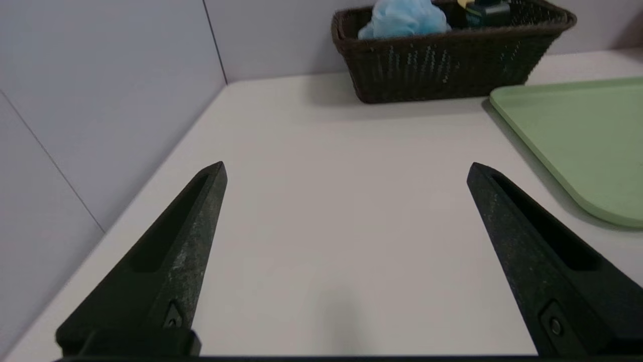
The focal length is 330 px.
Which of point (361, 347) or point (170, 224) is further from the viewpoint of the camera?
point (361, 347)

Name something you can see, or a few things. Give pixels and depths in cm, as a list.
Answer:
- table [326,211]: 30.5 cm

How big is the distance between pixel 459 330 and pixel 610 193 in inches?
7.57

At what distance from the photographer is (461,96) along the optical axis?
1.523 ft

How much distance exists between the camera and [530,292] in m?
0.084

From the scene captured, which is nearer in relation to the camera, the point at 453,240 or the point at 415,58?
the point at 453,240

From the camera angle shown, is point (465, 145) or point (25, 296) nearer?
point (25, 296)

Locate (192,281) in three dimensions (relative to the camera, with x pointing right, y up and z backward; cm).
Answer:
(-3.4, -2.7, -8.6)

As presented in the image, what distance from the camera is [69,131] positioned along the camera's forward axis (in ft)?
0.952

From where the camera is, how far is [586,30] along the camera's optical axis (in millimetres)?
540

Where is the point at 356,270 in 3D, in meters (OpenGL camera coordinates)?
(0.030, -0.070, -0.248)

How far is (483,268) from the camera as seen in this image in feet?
0.770

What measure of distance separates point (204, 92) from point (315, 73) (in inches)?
8.26

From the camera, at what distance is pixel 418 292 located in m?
0.227

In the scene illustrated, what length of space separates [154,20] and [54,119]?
0.212 metres

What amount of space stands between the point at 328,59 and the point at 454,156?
0.353 m

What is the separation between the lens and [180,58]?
48.1cm

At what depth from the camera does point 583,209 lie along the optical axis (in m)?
0.267
